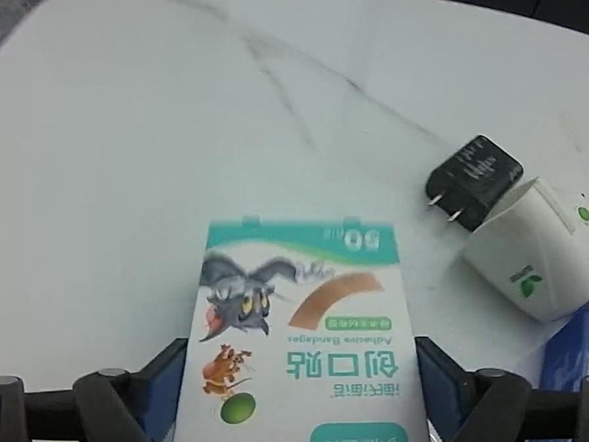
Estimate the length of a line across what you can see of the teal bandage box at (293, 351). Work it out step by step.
Real size ~ 6.5 cm
Edge pixels: (187, 351), (414, 352)
Size in the image = sqrt((414 - 187)**2 + (352 - 351)**2) = 227 px
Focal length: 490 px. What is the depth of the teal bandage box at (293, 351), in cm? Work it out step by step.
Distance from the camera = focal length * real size / size in the image = 490 * 6.5 / 227 = 14.0 cm
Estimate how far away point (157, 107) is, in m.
0.274
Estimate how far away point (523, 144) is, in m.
0.289
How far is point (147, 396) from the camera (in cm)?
10.8
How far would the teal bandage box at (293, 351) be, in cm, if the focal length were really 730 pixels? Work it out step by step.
Distance from the camera = focal length * real size / size in the image = 730 * 6.5 / 227 = 20.9 cm
